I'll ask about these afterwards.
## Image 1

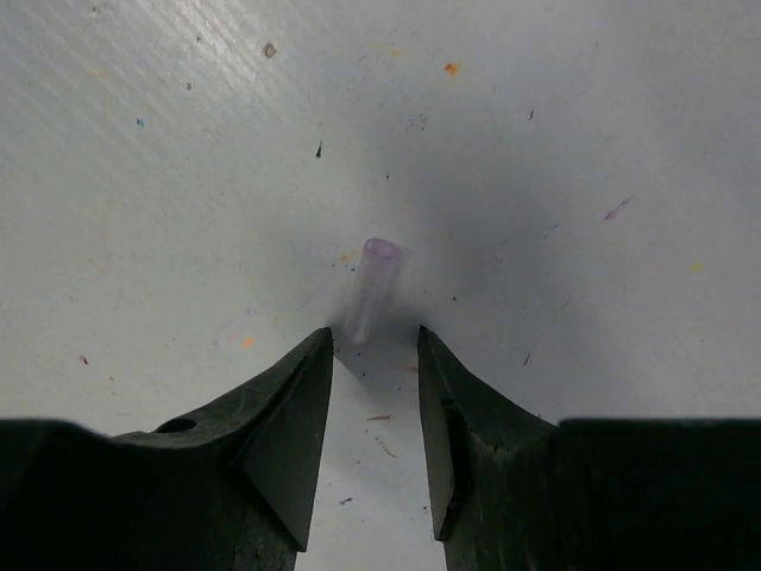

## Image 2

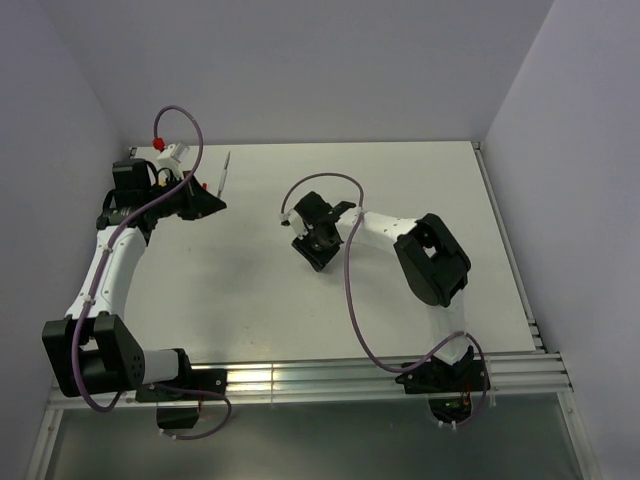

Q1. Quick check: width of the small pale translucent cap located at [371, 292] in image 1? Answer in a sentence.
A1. The width across the small pale translucent cap located at [371, 292] in image 1 works out to 0.011 metres.

